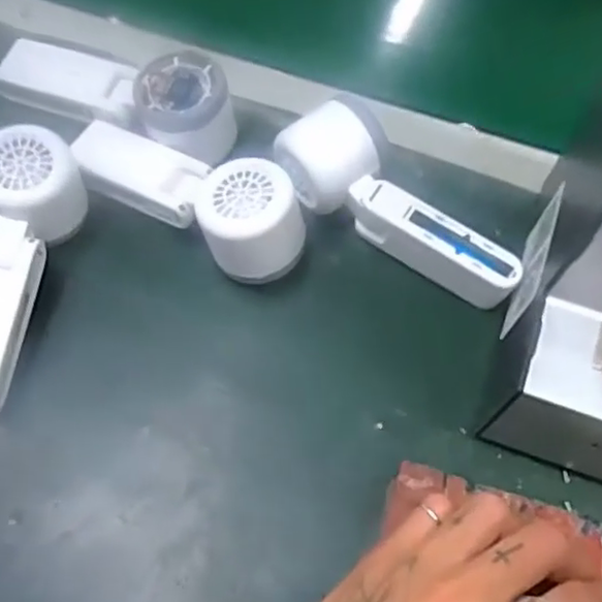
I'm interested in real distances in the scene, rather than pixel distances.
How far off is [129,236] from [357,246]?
0.15 meters

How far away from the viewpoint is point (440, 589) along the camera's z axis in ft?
0.82

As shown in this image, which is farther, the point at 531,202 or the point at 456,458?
the point at 531,202

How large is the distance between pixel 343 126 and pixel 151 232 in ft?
0.46

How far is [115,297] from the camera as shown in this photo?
40.8 centimetres

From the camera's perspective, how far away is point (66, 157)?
39.2 cm

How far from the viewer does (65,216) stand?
40.1 centimetres

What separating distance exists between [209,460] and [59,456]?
83 mm

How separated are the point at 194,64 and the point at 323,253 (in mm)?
143

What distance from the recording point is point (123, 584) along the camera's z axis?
0.33 m

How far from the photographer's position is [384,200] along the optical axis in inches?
15.29

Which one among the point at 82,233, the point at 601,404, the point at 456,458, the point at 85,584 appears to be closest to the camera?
the point at 601,404

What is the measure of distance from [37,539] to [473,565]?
0.724 ft

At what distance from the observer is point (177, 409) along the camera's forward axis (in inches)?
14.60

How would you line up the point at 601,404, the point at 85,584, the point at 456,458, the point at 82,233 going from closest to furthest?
the point at 601,404 < the point at 85,584 < the point at 456,458 < the point at 82,233

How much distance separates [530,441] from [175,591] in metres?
0.21

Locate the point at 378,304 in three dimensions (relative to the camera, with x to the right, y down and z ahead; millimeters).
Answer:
(47, 2, 404)

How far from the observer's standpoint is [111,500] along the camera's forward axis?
1.136ft

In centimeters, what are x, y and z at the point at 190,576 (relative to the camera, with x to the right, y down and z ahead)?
(-5.6, 14.1, 33.0)

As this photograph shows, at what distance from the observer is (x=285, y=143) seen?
1.311 feet

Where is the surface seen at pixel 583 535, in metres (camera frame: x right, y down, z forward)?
(0.134, 0.111, 0.308)

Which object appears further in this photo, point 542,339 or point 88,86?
point 88,86

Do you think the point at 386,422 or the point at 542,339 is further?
the point at 386,422
